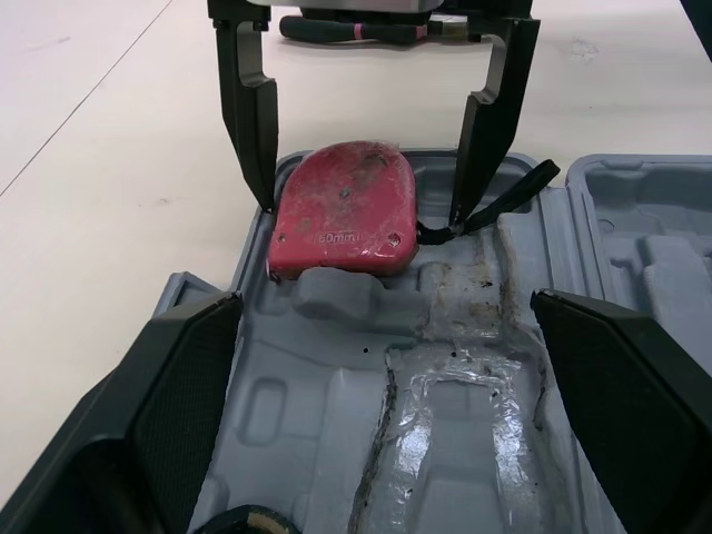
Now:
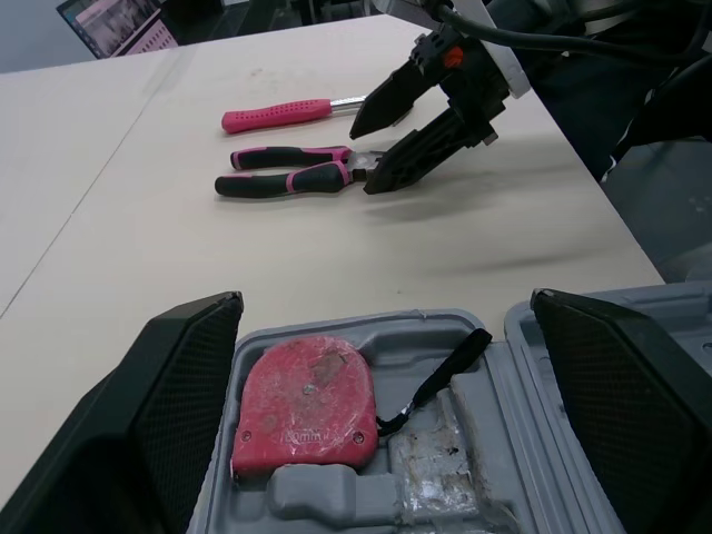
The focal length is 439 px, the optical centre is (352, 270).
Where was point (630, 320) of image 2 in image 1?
on the gripper
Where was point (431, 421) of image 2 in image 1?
[468, 256]
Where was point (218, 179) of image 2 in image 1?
[282, 19]
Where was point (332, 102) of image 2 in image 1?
out of view
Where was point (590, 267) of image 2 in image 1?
[684, 135]
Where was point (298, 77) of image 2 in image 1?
out of view
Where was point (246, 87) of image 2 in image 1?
out of view
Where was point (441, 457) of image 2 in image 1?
[473, 288]
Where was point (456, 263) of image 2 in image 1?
[526, 118]
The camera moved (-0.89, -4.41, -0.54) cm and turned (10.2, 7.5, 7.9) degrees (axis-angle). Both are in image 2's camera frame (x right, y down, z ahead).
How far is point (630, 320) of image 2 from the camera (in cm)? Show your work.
Same point in image 1: it moves with the camera, so can't triangulate
Depth by eye ≈ 7.2 cm
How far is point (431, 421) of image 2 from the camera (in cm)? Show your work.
Same point in image 1: (468, 256)
Lens distortion: small
Corrected for the turn = (468, 256) rotated by (-10.2, -7.5, -7.9) degrees = (411, 322)
Shift in y = 322 − 421 = -99 px
Pixels from centre = 322 − 270 = 52 px
Depth = (focal length × move down − pixels from centre × move ahead) / shift = (439 × (-4.41) − 52 × (-0.54)) / (-99) = (-1935.99 − (-28.08)) / (-99) = -1907.91 / (-99) = 19.3 cm
